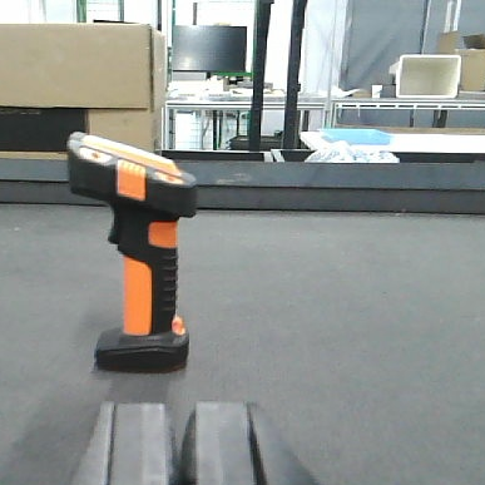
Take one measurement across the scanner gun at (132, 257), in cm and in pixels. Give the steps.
Actual size: about 18.1 cm
Endpoints: (132, 147), (132, 370)
Size in pixels = 370 - 147 = 223 px
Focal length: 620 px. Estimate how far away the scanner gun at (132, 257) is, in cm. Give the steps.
Distance = focal length * actual size / size in pixels = 620 * 18.1 / 223 = 50.3 cm
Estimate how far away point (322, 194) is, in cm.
105.9
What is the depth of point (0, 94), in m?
1.072
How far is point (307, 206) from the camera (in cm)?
106.7
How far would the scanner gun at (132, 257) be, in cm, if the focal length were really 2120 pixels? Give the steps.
Distance = focal length * actual size / size in pixels = 2120 * 18.1 / 223 = 172.1 cm
